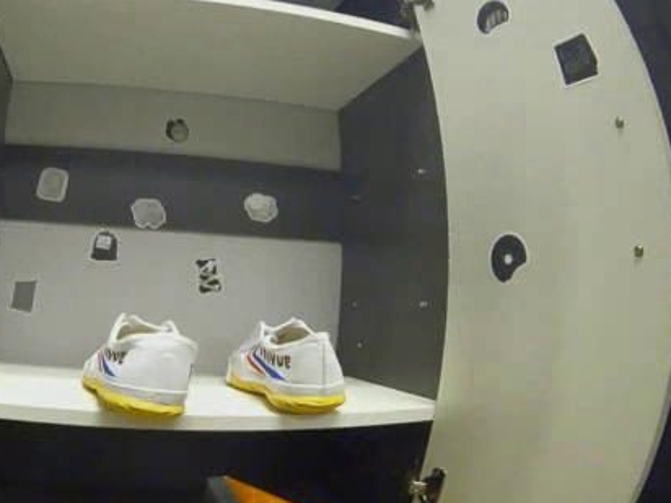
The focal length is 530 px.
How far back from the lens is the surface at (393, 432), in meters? About 0.575 m
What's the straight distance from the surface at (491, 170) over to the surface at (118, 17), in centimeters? About 41.9 cm
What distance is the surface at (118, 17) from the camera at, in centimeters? About 47.8 cm
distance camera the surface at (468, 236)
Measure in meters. About 0.505 m
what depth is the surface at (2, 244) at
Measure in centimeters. About 57.9 cm
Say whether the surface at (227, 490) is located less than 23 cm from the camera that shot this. Yes
